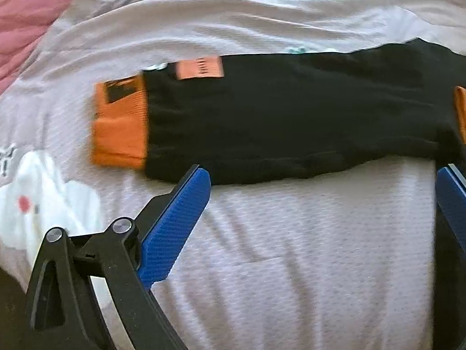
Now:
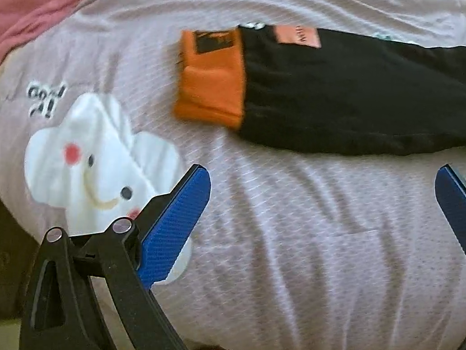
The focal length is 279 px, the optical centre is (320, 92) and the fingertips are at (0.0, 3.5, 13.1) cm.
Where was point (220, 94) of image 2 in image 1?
[126, 140]
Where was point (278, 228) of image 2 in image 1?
[180, 259]
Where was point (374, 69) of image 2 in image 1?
[280, 88]
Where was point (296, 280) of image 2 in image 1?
[201, 306]
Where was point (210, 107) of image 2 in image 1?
[118, 153]
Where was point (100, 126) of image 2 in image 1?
[40, 179]
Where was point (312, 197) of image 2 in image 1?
[210, 229]
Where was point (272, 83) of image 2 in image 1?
[172, 122]
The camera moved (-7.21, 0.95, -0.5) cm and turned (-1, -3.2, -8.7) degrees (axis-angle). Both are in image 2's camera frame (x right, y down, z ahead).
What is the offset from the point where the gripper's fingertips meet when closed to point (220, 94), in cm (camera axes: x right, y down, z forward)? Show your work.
Match in image 1: (126, 140)
Lens distortion: too large to triangulate
Depth by eye ≈ 18.4 cm
Right of the camera ≈ -6.9 cm
Down from the camera ≈ 0.1 cm
From the fingertips = (right, down, depth) − fingertips = (-6.9, 0.1, 18.4) − (0.0, 3.5, 13.1) = (-6.9, -3.4, 5.3) cm
Would the fingertips close on that exact spot? no
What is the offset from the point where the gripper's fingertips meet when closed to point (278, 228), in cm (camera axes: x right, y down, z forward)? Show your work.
Match in image 1: (180, 259)
Lens distortion: too large to triangulate
Depth by eye ≈ 15.3 cm
Right of the camera ≈ -2.6 cm
Down from the camera ≈ 8.2 cm
From the fingertips = (right, down, depth) − fingertips = (-2.6, 8.2, 15.3) − (0.0, 3.5, 13.1) = (-2.6, 4.7, 2.2) cm
Would the fingertips close on that exact spot? no
